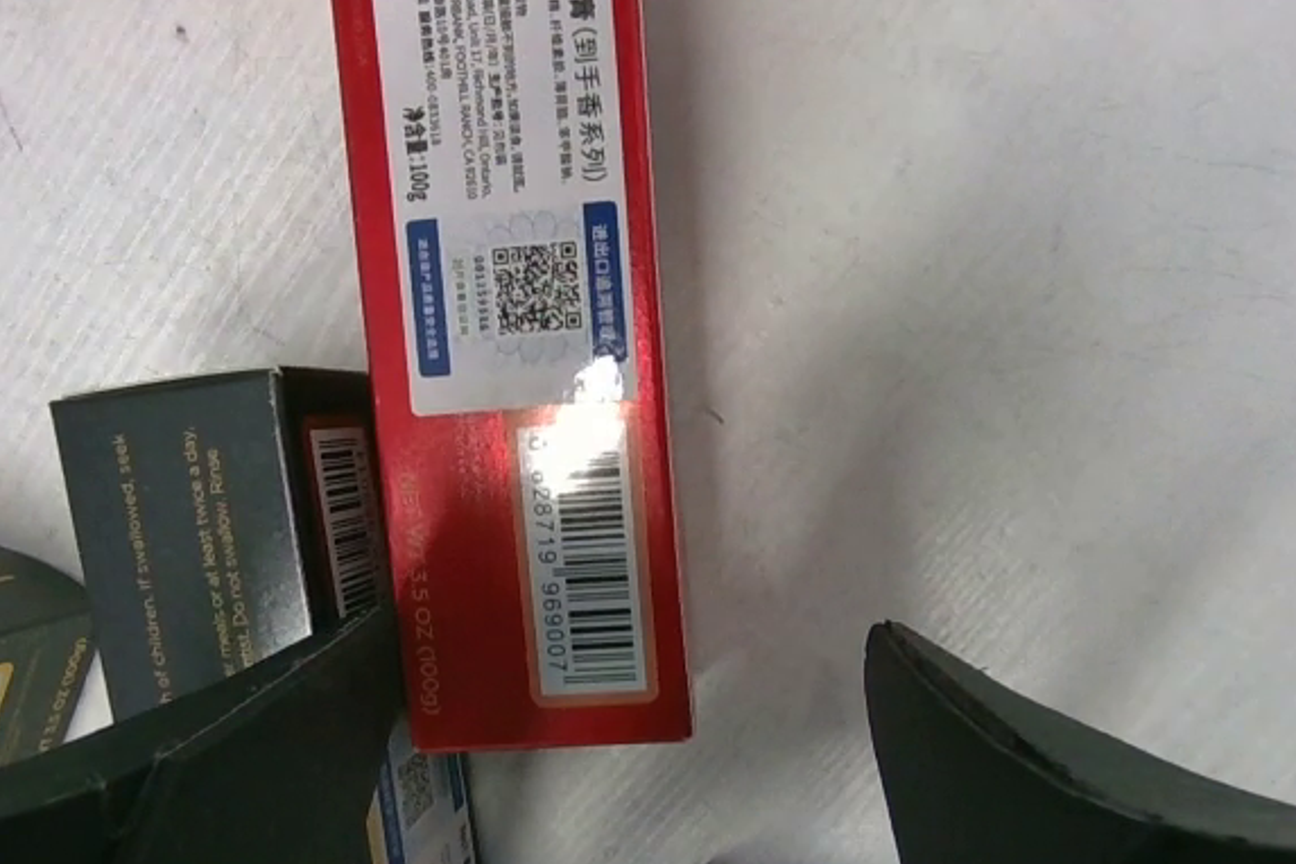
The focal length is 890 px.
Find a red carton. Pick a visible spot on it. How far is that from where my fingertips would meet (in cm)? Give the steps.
Where the fingertips would meet: at (630, 639), depth ~ 14.9 cm
Red carton: at (496, 125), depth ~ 13.4 cm
Forward = object depth - fingertip depth = 13.4 - 14.9 = -1.5 cm
Right of the fingertips ~ -2.0 cm
Down from the fingertips ~ -7.9 cm
Straight-line distance = sqrt(forward**2 + right**2 + down**2) = sqrt((-1.5)**2 + (-2.0)**2 + (-7.9)**2) = 8.3 cm
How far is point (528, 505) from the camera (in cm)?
14.1
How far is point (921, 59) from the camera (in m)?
0.163
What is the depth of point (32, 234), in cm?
18.5
